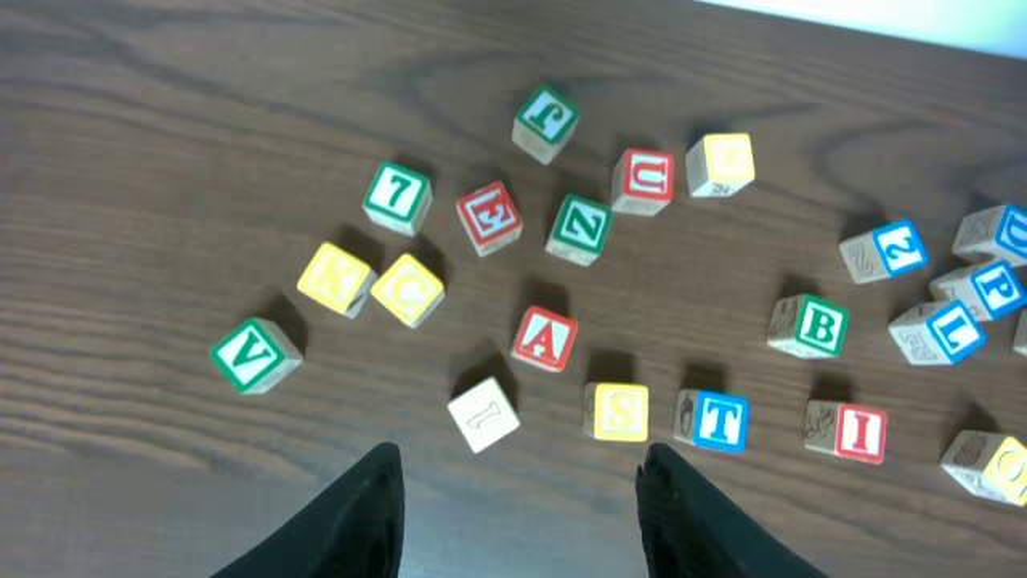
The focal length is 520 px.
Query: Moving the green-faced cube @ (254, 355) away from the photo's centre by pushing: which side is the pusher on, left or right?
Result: Right.
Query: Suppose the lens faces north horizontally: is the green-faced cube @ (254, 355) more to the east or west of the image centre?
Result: West.
